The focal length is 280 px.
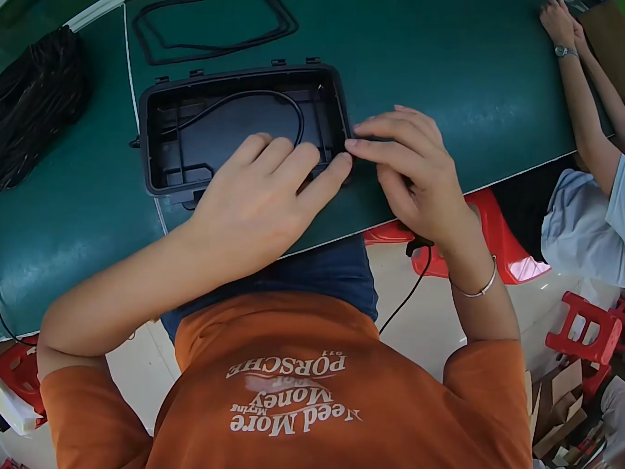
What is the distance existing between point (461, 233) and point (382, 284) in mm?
883

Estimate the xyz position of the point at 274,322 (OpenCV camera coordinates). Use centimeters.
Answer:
(-4.6, 10.8, 33.2)

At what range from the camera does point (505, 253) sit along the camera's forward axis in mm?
614

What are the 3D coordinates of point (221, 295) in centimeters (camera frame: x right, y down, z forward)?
(-14.5, 9.8, 42.8)

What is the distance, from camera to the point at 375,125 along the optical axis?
0.718 feet

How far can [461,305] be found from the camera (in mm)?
305

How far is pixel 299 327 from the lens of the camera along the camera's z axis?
322 millimetres

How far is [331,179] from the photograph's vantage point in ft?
0.676

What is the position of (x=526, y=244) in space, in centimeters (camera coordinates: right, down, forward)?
(53.5, 2.5, 54.6)

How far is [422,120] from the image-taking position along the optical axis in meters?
0.221

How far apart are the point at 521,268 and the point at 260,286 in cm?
71.4

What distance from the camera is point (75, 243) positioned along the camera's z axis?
247mm

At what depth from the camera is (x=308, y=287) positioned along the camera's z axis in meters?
0.463

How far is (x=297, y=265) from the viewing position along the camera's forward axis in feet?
1.498

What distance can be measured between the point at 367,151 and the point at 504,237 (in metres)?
0.607

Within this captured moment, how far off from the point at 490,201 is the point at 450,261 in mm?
508
